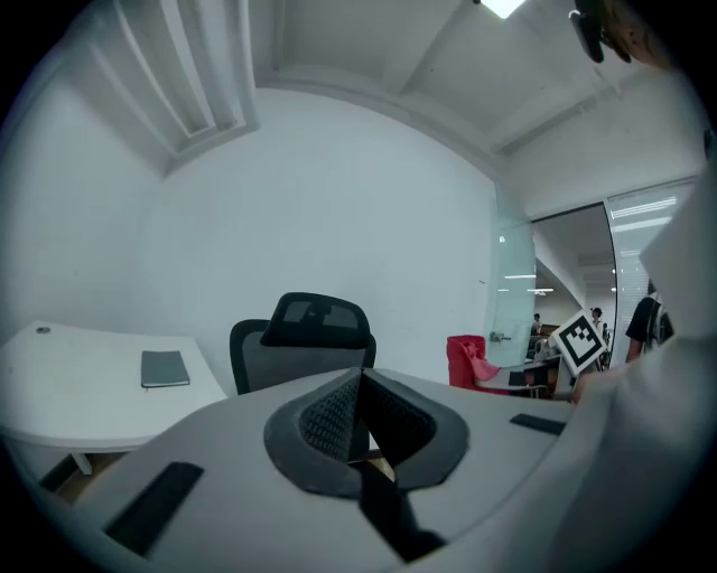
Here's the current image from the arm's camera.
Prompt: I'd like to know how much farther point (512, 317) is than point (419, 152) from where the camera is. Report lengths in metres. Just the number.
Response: 0.265

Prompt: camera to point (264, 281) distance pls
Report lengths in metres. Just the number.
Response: 0.763

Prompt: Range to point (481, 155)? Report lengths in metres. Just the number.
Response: 1.471

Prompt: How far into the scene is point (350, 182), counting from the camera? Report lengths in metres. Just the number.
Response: 0.900

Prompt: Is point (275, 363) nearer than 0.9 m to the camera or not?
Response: yes

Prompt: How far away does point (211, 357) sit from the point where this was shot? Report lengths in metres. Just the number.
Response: 0.656

